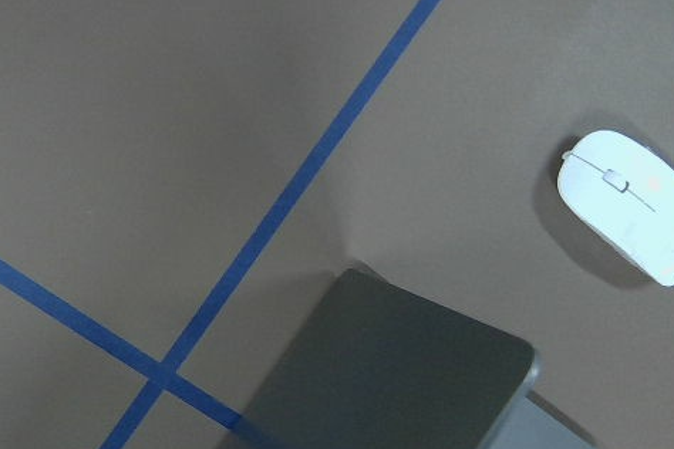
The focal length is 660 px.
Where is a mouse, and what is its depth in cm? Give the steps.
Pixel: (620, 189)
Opposite edges: (604, 238), (667, 165)
Size in pixels = sqrt((667 - 604)^2 + (238 - 165)^2) = 96 px
Physical size: about 6.0 cm
Distance = focal length * physical size / size in pixels = 660 * 6.0 / 96 = 41.2 cm
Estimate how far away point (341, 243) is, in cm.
37.1
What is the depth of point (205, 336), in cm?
35.5
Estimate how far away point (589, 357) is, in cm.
41.2
